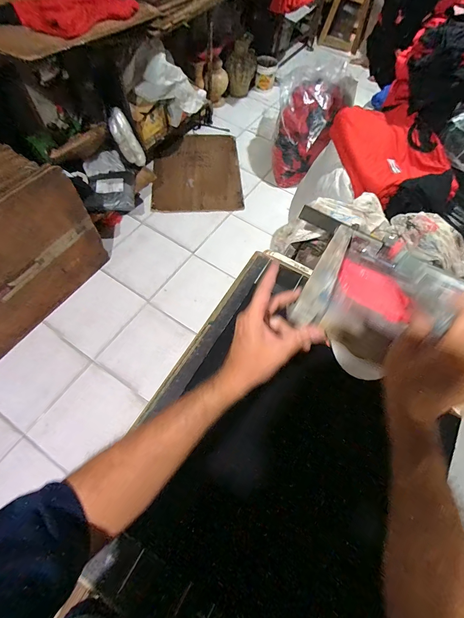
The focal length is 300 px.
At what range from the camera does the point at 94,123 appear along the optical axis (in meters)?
1.720

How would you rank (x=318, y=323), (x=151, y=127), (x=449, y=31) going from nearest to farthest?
(x=318, y=323) → (x=449, y=31) → (x=151, y=127)

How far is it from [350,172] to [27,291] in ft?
4.994

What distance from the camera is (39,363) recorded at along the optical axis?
1.488 meters

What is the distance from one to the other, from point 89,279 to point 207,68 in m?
1.721

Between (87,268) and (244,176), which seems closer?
(87,268)

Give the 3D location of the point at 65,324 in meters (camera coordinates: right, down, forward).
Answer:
(-0.885, 0.082, 1.599)

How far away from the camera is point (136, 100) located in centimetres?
176.8

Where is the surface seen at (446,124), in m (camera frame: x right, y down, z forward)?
(0.888, -0.766, 1.248)

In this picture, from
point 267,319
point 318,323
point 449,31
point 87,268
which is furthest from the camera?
point 87,268

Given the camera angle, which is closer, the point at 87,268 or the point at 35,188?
the point at 35,188

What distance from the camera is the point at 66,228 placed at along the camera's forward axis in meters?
1.411

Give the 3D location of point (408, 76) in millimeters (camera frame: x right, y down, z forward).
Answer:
(768, -1014, 1313)

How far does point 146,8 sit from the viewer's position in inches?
53.99

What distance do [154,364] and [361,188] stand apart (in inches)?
50.71

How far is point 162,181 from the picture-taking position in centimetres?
203.0

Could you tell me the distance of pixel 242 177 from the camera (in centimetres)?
210.8

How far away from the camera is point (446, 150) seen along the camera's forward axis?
47.69 inches

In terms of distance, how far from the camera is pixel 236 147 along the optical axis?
2291mm

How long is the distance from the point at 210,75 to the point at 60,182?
159.6 cm

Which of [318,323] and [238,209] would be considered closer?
[318,323]

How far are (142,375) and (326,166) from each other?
1386 millimetres

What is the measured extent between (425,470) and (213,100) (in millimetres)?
2822
